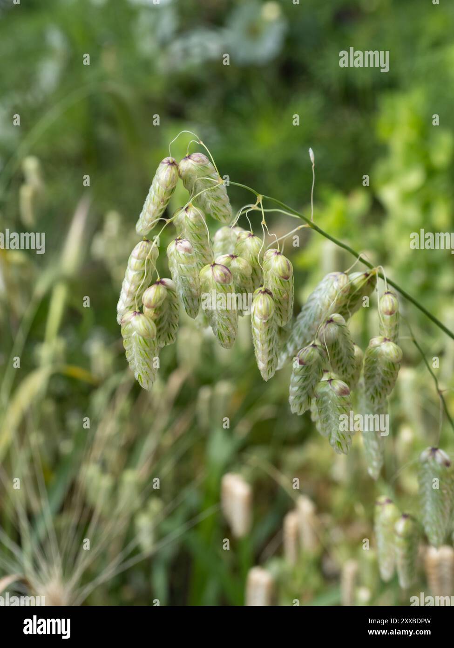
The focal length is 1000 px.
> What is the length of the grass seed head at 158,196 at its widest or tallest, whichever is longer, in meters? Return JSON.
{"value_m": 0.016}
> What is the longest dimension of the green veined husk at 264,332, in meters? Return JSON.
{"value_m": 0.018}
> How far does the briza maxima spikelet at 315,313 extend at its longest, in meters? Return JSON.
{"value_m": 0.025}
